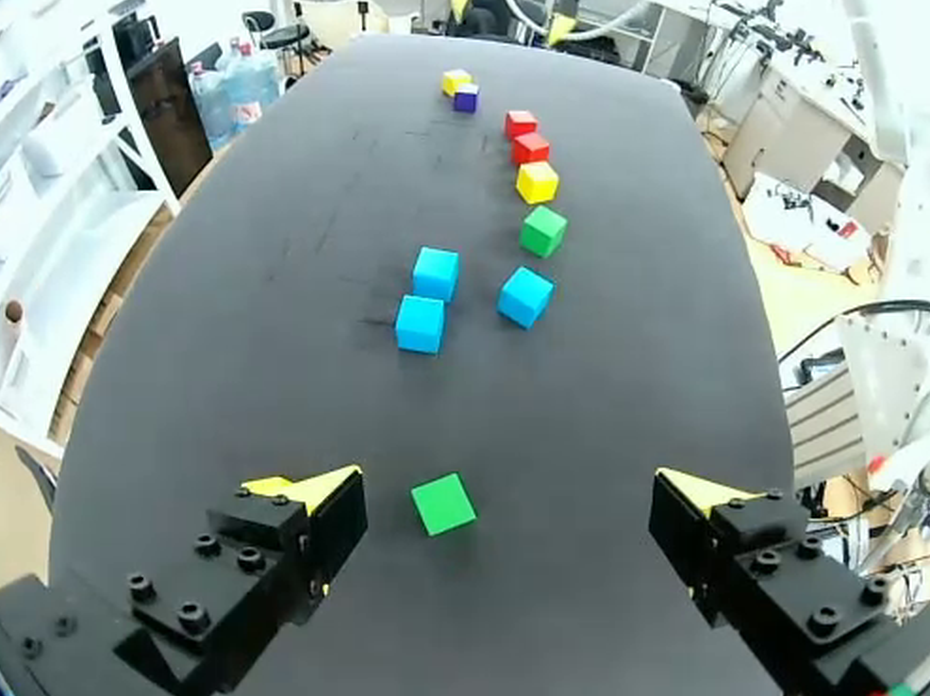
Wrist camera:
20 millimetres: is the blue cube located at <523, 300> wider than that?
Yes

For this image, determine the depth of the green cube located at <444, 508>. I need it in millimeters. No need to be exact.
That's 217 millimetres.

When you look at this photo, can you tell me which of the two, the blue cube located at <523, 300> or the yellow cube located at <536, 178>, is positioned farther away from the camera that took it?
My answer is the yellow cube.

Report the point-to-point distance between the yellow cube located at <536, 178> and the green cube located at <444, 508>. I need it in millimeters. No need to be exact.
approx 310 millimetres

